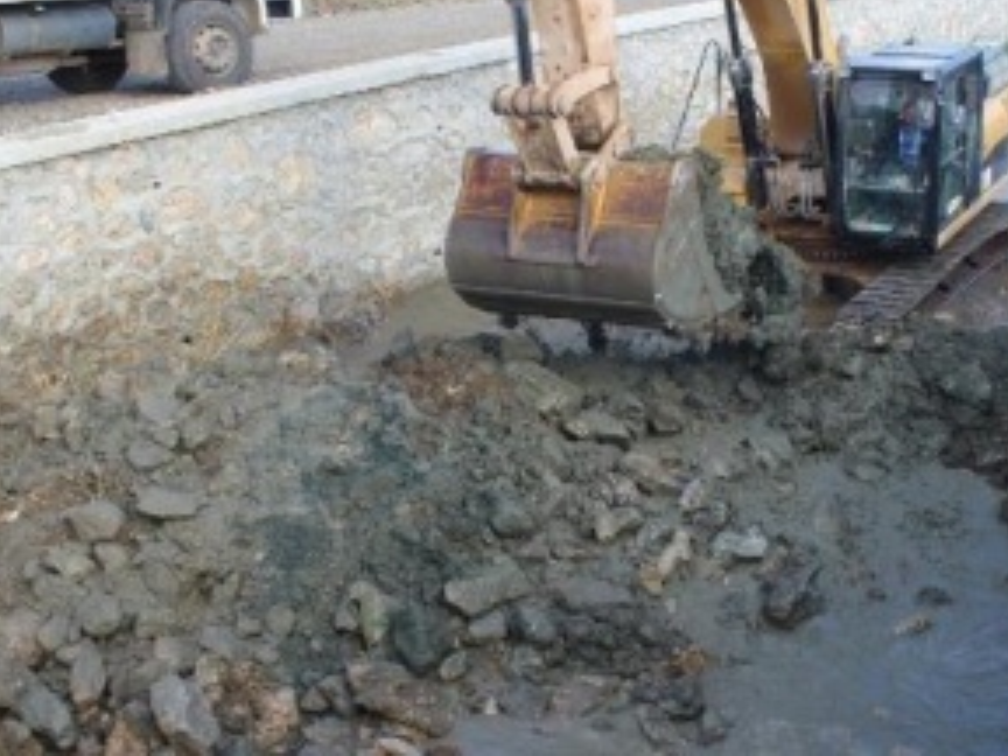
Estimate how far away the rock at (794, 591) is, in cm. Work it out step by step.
Edge pixels: (790, 562), (790, 630)
Real span ≈ 29.3 cm
Span in pixels = 630 - 562 = 68 px
Focal length ≈ 1530 px
Depth = focal length · real span / span in pixels = 1530 · 29.3 / 68 = 659.2 cm
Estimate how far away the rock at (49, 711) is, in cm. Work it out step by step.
Edge pixels: (19, 696), (76, 735)
Real span ≈ 26.8 cm
Span in pixels = √((76 - 19)² + (735 - 696)²) = 69 px
Depth = focal length · real span / span in pixels = 1530 · 26.8 / 69 = 594.3 cm
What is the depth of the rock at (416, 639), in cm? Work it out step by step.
Edge pixels: (418, 604), (418, 675)
Real span ≈ 29.4 cm
Span in pixels = 675 - 604 = 71 px
Depth = focal length · real span / span in pixels = 1530 · 29.4 / 71 = 633.5 cm
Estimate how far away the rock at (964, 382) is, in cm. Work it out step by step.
Edge pixels: (937, 385), (992, 385)
Real span ≈ 29.7 cm
Span in pixels = 992 - 937 = 55 px
Depth = focal length · real span / span in pixels = 1530 · 29.7 / 55 = 826.2 cm
